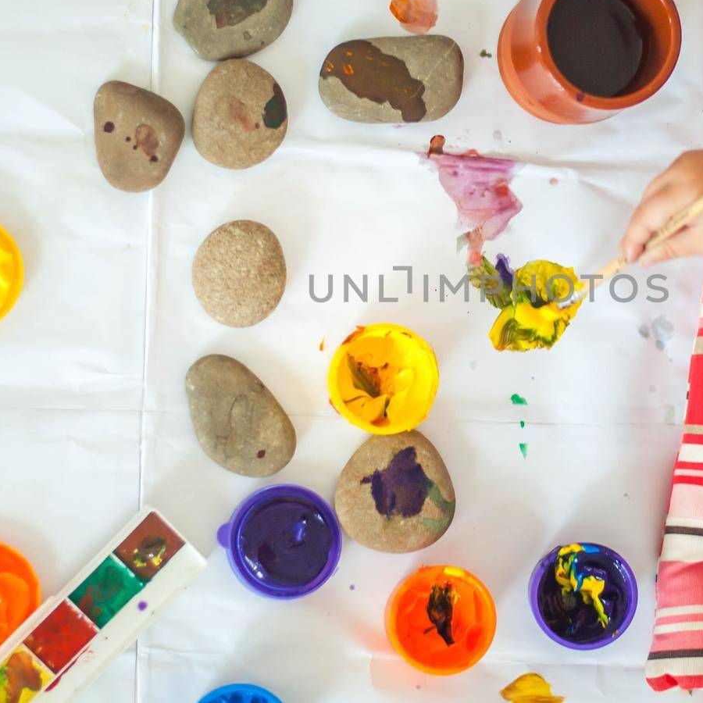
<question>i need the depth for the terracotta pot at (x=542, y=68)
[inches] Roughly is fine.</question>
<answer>26 in</answer>
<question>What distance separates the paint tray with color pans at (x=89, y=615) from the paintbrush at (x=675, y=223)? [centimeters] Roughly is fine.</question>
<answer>34 cm</answer>
